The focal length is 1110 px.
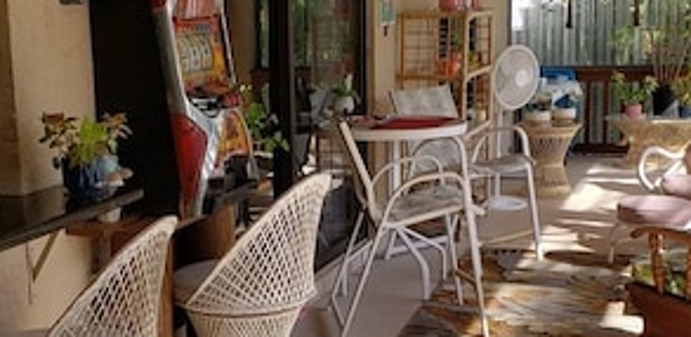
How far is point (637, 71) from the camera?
991cm

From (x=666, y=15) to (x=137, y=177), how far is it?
721cm

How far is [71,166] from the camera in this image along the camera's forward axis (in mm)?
3137

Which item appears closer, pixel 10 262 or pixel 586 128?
pixel 10 262

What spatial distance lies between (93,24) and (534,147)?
17.5 feet

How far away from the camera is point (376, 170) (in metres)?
6.48

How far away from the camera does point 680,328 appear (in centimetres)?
434

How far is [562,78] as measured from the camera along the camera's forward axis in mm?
9550

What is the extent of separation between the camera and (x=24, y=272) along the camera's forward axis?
10.4 feet

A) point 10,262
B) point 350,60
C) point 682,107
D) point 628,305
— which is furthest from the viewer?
point 682,107

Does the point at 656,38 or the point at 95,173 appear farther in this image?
the point at 656,38

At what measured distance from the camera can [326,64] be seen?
19.6 feet

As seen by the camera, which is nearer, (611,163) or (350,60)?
(350,60)

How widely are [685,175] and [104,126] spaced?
3937 mm

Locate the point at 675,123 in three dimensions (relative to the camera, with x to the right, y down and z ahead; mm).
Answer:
(2402, -324, 8252)

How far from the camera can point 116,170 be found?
323cm

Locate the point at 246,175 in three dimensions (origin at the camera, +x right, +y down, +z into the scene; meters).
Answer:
(-0.35, 0.03, 3.92)

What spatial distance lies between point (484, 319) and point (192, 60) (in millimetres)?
1927

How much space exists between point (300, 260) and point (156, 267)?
78 centimetres

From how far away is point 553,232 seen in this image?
6963 millimetres

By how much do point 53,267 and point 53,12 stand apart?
30.4 inches

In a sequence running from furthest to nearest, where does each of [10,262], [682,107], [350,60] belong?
[682,107] > [350,60] > [10,262]

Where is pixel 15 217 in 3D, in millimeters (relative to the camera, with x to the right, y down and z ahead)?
(-853, 128, 2828)
